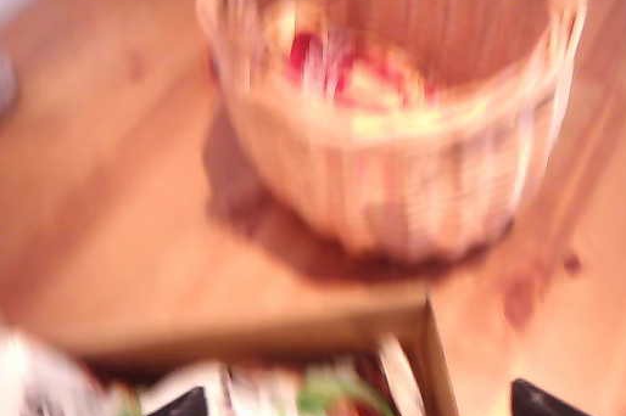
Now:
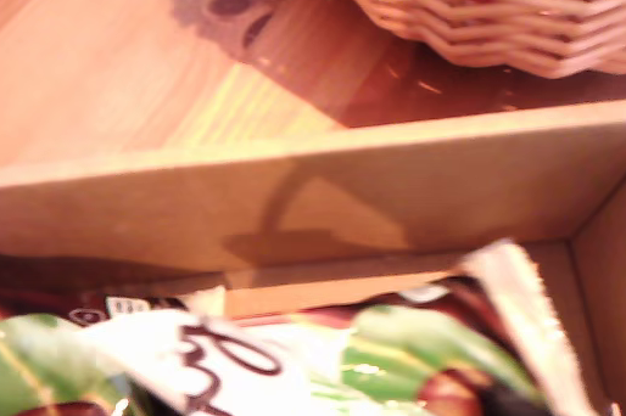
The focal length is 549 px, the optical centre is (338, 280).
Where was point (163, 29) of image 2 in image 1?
[201, 227]
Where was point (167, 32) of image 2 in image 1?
[203, 228]
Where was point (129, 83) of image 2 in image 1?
[182, 258]
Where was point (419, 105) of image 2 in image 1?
[343, 271]
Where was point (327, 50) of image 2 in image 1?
[293, 239]
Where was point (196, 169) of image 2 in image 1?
[223, 322]
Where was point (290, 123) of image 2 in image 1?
[272, 281]
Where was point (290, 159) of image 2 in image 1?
[265, 318]
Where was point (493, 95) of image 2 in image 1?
[384, 266]
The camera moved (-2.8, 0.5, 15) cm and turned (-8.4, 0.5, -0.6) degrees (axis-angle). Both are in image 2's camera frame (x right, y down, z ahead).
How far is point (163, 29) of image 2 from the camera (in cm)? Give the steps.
Match in image 1: (201, 227)
Lens distortion: small
Corrected for the turn = (201, 227) rotated by (8.4, -0.5, 0.6) degrees = (193, 142)
Parallax in y = 142 - 29 = 113 px
Pixels from centre = 142 - 280 = -138 px
Depth = (focal length × move down - pixels from centre × move ahead) / parallax = (549 × 0.5 - (-138) × 15) / 113 = (274.5 - (-2070)) / 113 = 2344.5 / 113 = 20.7 cm
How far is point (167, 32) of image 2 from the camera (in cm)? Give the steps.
Match in image 1: (203, 228)
Lens distortion: small
Corrected for the turn = (203, 228) rotated by (8.4, -0.5, 0.6) degrees = (195, 143)
Parallax in y = 143 - 32 = 111 px
Pixels from centre = 143 - 280 = -137 px
Depth = (focal length × move down - pixels from centre × move ahead) / parallax = (549 × 0.5 - (-137) × 15) / 111 = (274.5 - (-2055)) / 111 = 2329.5 / 111 = 21.0 cm
